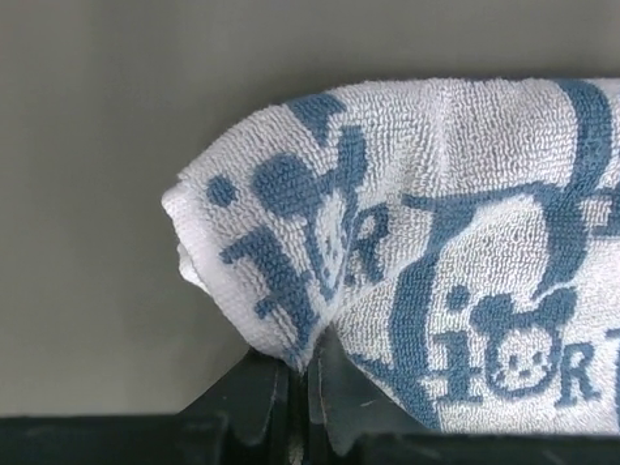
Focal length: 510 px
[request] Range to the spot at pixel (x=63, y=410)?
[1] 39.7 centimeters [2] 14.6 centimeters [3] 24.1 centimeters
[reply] [2]
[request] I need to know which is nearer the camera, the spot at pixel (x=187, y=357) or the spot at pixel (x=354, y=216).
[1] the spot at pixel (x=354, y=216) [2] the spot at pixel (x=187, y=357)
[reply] [1]
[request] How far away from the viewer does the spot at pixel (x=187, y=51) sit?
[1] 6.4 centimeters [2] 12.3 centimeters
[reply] [2]
